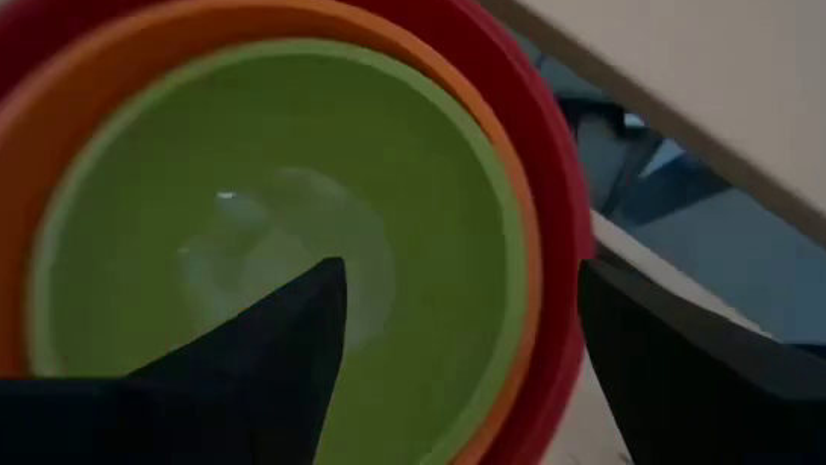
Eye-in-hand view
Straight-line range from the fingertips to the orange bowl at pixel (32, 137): 192 millimeters.
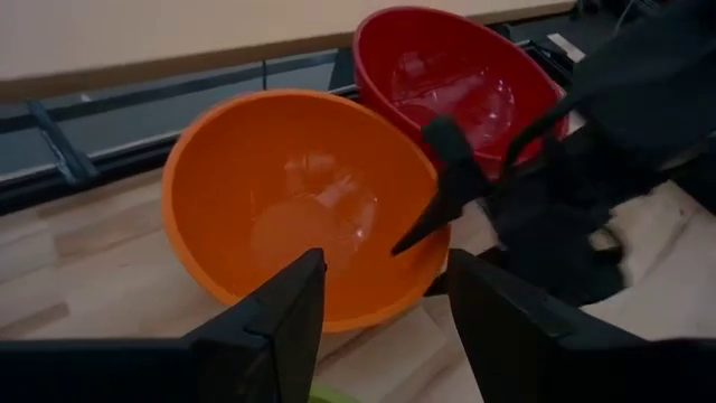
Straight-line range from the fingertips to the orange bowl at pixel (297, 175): 259 millimeters.
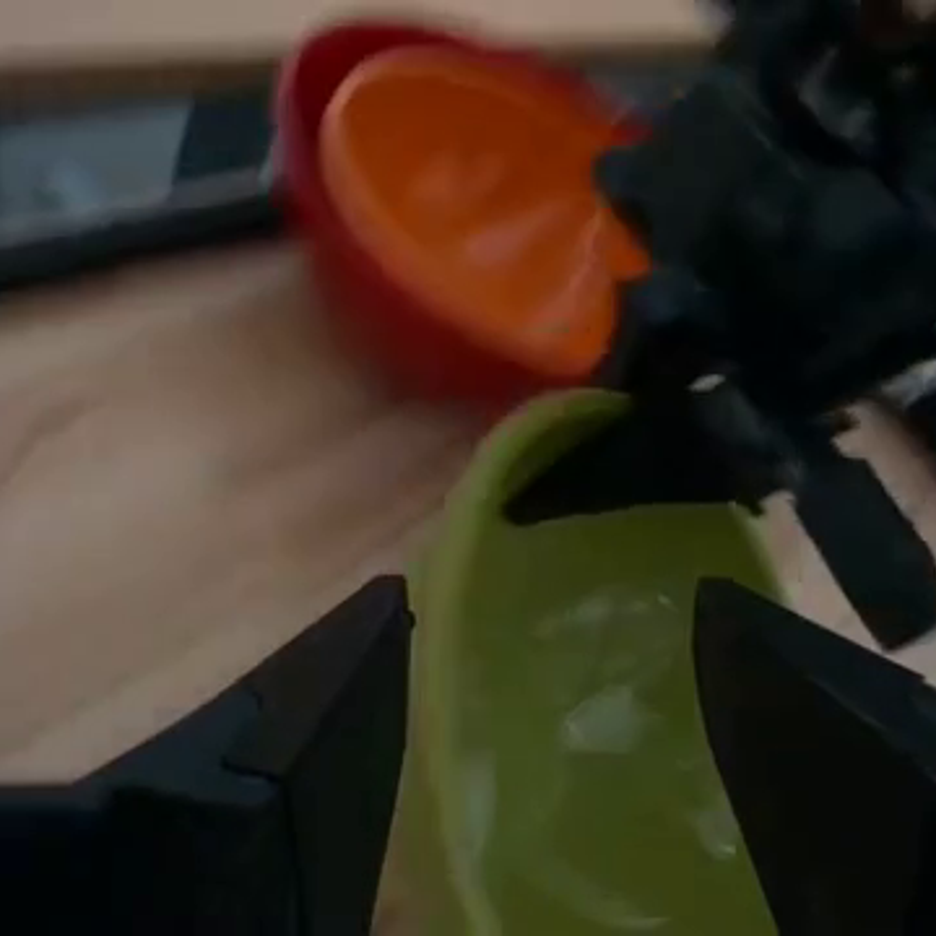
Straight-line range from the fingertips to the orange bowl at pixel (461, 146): 436 millimeters.
